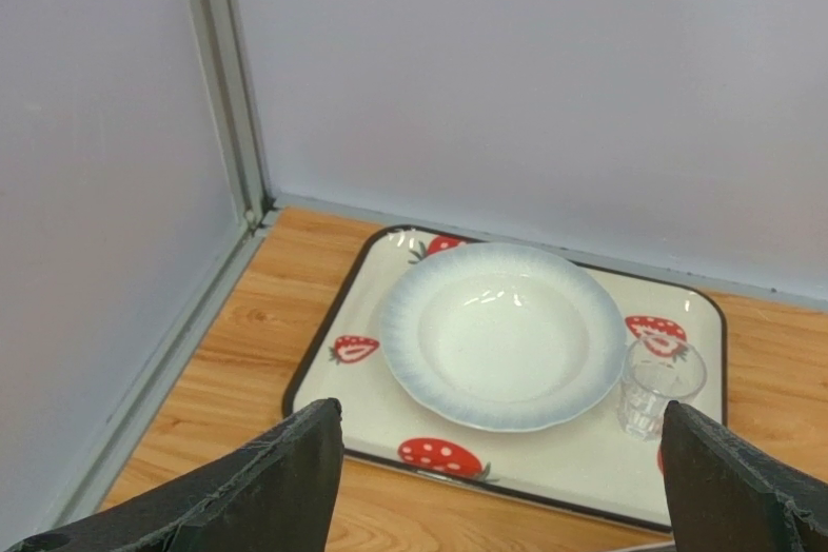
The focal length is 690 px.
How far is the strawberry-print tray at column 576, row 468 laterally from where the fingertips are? 0.056 metres to the right, roughly.
